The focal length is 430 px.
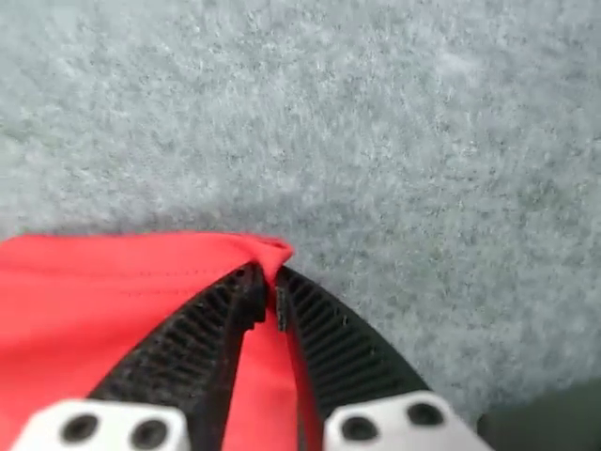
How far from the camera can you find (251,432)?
0.145 meters

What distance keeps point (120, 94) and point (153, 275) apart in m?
0.066

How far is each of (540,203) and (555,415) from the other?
72 millimetres

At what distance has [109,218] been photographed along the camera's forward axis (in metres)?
0.153

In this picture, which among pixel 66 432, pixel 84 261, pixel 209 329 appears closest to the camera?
pixel 66 432

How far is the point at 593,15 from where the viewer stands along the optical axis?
0.153 metres

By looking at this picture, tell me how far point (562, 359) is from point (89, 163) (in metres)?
0.183

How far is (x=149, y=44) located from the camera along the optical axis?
0.503ft

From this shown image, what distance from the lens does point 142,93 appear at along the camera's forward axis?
0.153 m

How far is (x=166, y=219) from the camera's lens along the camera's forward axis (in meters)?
0.153

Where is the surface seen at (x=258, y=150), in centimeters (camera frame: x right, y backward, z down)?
(-1.3, -15.3, -2.5)

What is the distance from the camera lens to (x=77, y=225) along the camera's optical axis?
0.153m

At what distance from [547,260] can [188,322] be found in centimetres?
12.7

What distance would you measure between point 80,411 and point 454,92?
5.77 inches

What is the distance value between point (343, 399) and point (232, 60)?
0.120 meters

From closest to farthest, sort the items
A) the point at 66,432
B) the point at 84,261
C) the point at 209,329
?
the point at 66,432
the point at 209,329
the point at 84,261

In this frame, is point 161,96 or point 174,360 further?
point 161,96

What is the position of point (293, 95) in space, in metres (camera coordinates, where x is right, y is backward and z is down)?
(-0.001, -0.153, -0.045)

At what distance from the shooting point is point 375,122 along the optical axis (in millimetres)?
153

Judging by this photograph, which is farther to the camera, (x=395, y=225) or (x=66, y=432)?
(x=395, y=225)

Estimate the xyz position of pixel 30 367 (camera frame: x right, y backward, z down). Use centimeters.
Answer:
(-8.7, -14.1, 4.8)

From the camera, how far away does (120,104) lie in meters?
0.153
